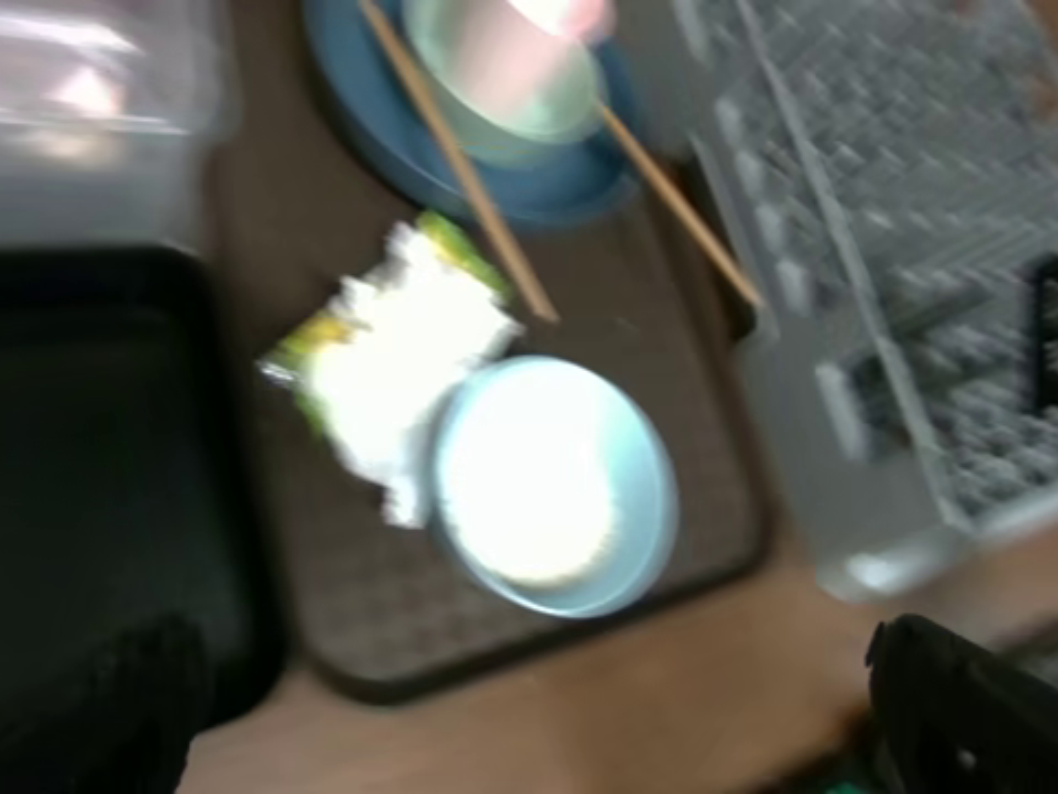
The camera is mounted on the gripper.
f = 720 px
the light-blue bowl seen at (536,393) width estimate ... 12.8 cm.
